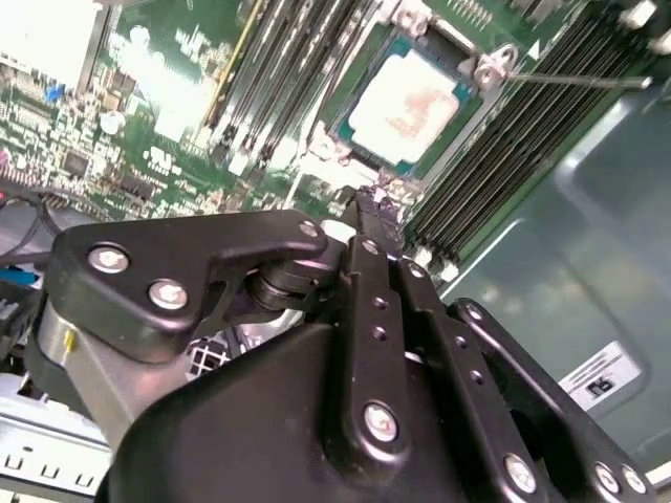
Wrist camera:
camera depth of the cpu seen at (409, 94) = 8 inches
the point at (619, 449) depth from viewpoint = 3 inches
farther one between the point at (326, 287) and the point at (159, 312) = the point at (326, 287)
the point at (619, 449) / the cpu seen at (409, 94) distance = 6 inches
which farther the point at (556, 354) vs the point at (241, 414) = the point at (556, 354)
